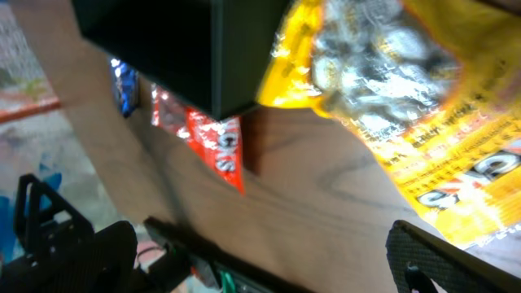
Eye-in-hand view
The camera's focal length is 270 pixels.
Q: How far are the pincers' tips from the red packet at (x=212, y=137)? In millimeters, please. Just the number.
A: 171
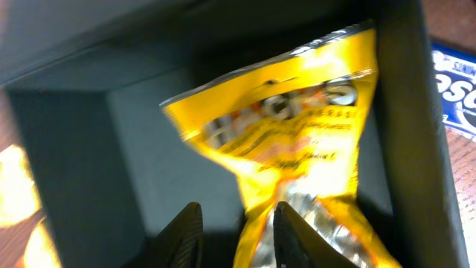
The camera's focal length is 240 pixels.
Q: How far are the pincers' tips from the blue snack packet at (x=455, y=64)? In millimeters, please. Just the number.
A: 135
